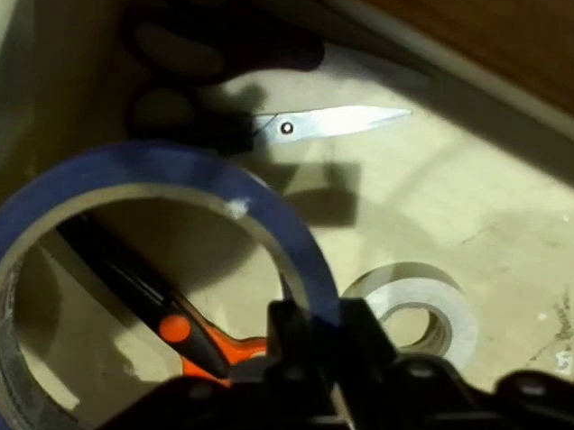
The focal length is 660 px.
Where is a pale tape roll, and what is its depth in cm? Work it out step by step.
Location: (396, 287)
Edges: (377, 268), (470, 355)
Size in the image = √((470 − 377)² + (355 − 268)²) = 127 px
Physical size ≈ 5.9 cm
Depth = focal length × physical size / size in the image = 660 × 5.9 / 127 = 30.7 cm
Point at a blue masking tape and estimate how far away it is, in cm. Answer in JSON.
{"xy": [140, 169], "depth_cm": 15.7}
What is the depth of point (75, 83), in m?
0.230
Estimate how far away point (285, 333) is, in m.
0.148
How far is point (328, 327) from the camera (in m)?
0.164
